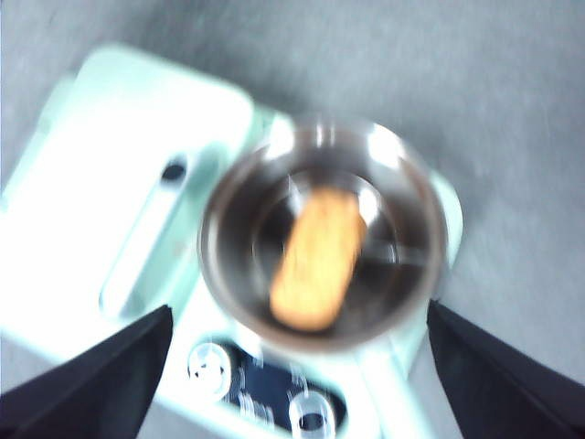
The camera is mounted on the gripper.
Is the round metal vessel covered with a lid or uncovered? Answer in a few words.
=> Uncovered
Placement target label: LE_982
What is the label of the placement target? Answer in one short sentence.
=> The placement target label is LE_982.
the spot at pixel (304, 33) vs the spot at pixel (405, 327), which is further away
Answer in a sentence.
=> Between the spot at pixel (304, 33) and the spot at pixel (405, 327), the object deeper in the scene is the spot at pixel (304, 33).
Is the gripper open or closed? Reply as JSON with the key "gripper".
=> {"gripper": "open"}
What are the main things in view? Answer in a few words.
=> Toy stove, metal pot, orange-brown object, gripper fingers
